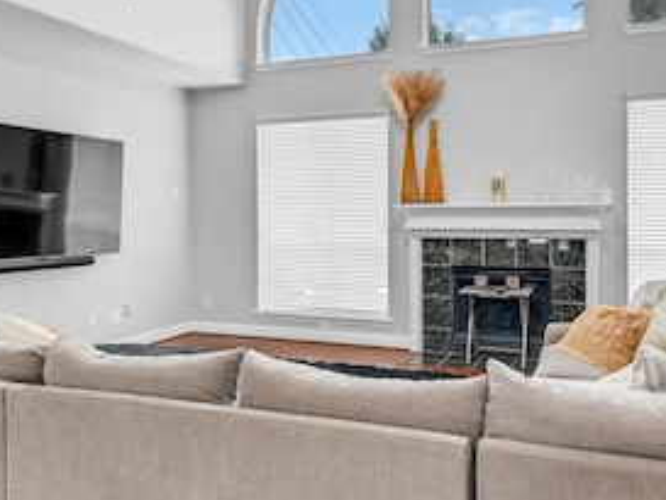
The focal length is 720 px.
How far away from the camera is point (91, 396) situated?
7.27 ft

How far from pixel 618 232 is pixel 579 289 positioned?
1.77ft

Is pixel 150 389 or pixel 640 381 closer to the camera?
pixel 640 381

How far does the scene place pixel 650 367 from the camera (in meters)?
1.80

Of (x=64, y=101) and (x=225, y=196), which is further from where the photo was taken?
(x=225, y=196)

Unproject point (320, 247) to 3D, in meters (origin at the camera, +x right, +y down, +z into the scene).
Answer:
(-0.10, -0.03, 6.65)

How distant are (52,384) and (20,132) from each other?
126 inches

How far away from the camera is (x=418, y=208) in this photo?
5932mm

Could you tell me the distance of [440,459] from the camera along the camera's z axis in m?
1.75

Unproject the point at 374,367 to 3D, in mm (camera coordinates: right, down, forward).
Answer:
(321, 877, 5452)

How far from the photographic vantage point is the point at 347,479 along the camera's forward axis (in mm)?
1858

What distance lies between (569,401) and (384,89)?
189 inches

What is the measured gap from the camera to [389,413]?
1893 mm

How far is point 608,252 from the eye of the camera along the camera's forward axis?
5.53 meters

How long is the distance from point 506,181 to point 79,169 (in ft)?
11.1

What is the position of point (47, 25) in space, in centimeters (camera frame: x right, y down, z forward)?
(-186, -147, 468)

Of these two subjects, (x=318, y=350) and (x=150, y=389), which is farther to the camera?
(x=318, y=350)

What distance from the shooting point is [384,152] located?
631 cm

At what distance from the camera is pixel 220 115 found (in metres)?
6.97

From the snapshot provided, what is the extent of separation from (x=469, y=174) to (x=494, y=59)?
0.97 metres

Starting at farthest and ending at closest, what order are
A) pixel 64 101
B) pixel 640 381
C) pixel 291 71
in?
pixel 291 71 > pixel 64 101 > pixel 640 381

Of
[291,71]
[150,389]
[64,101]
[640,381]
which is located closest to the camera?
[640,381]

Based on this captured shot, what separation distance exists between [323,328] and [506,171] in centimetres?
219
